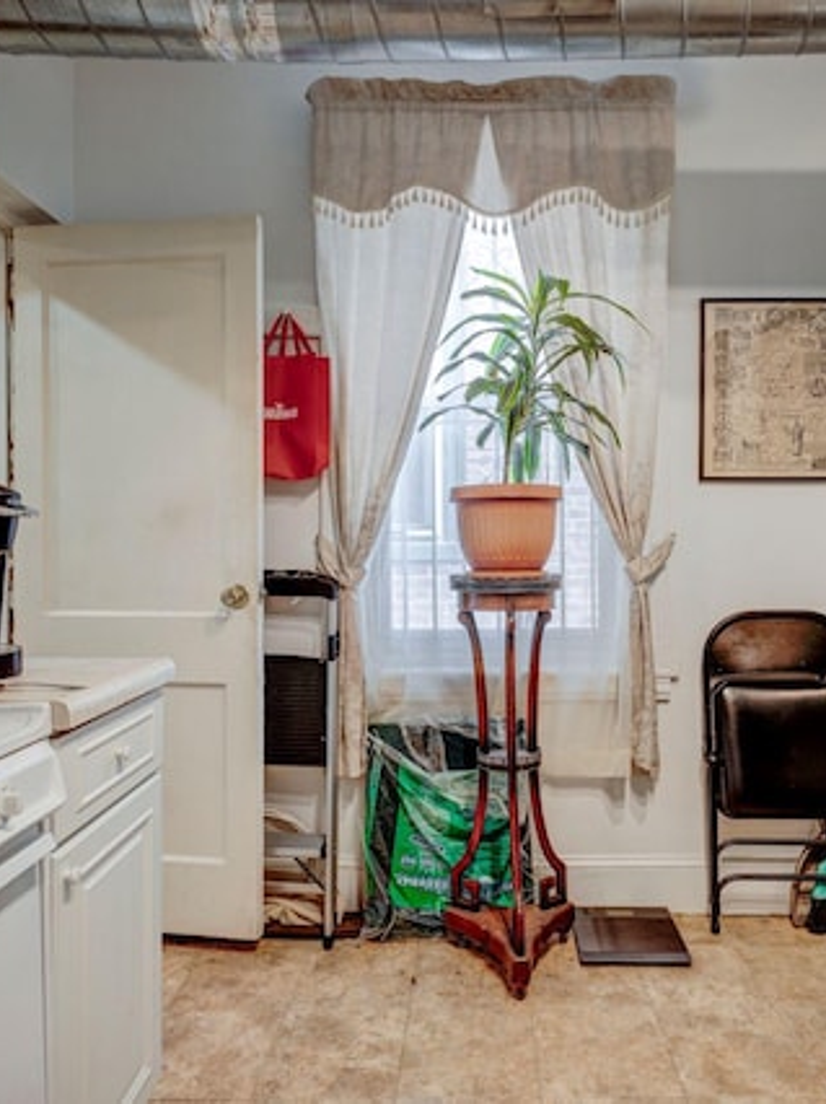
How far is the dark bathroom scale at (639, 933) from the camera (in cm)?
244.9
